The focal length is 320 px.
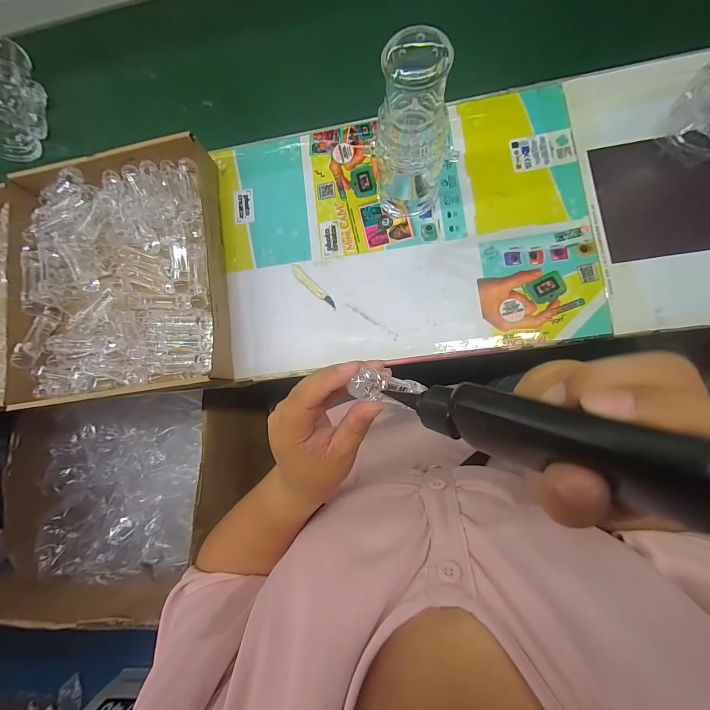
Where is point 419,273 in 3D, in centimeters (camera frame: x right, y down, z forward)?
(8.2, -10.4, 40.4)

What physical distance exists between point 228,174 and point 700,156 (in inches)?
23.04

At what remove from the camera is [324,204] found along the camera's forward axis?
0.424 m

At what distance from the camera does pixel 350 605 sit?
0.205m

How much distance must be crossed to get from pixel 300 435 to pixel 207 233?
309 millimetres

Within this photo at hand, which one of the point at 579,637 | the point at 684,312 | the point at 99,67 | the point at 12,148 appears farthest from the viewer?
the point at 99,67

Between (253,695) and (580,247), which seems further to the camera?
(580,247)

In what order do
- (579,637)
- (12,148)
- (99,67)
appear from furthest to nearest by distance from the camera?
(99,67), (12,148), (579,637)

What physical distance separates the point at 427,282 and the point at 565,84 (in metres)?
0.307

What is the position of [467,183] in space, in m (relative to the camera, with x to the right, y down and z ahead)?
(0.144, -0.219, 0.406)

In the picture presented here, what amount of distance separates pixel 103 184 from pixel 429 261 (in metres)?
0.442

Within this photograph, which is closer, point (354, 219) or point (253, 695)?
point (253, 695)

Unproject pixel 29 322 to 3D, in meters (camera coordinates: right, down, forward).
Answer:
(-0.428, -0.043, 0.416)

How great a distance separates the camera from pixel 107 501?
0.649 meters

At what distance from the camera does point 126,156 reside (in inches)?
16.24

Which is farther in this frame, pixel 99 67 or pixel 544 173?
pixel 99 67

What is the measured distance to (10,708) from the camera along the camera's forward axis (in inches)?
41.32

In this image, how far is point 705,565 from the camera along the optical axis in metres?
0.211

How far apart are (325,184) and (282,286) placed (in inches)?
5.91

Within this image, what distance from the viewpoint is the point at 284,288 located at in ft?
1.373

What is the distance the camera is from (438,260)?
40.2 cm

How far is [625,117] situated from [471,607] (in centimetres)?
53.8

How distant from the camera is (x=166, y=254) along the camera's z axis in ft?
1.372
